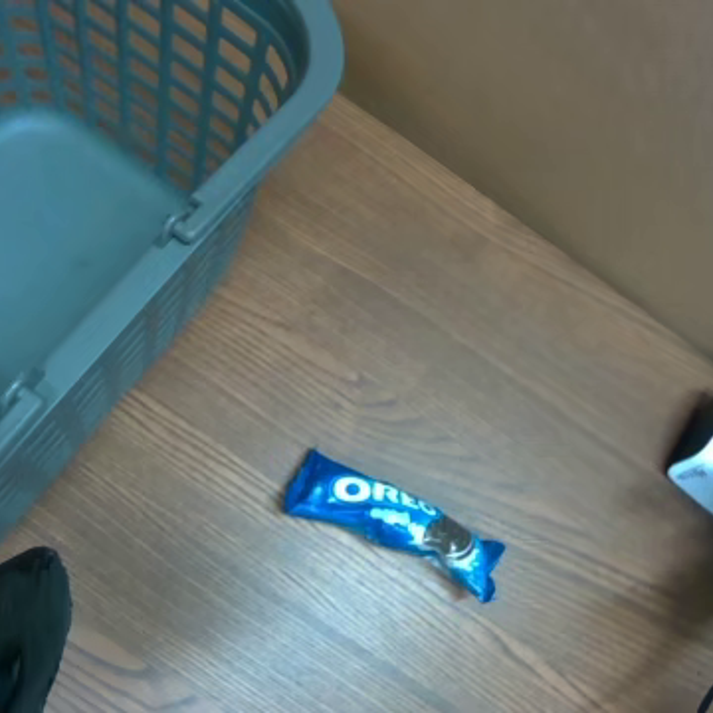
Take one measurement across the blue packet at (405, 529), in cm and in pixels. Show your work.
True size: about 17.9 cm
Edge pixels: (294, 478), (492, 569)
Apparent size = sqrt((492 - 294)^2 + (569 - 478)^2) = 218 px
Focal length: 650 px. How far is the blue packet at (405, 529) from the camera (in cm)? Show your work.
Distance from the camera = focal length * true size / apparent size = 650 * 17.9 / 218 = 53.4 cm
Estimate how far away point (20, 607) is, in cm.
8.3
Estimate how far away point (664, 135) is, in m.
0.546
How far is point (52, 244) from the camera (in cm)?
53.2
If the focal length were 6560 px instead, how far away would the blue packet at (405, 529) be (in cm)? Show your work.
Distance from the camera = focal length * true size / apparent size = 6560 * 17.9 / 218 = 538.6 cm
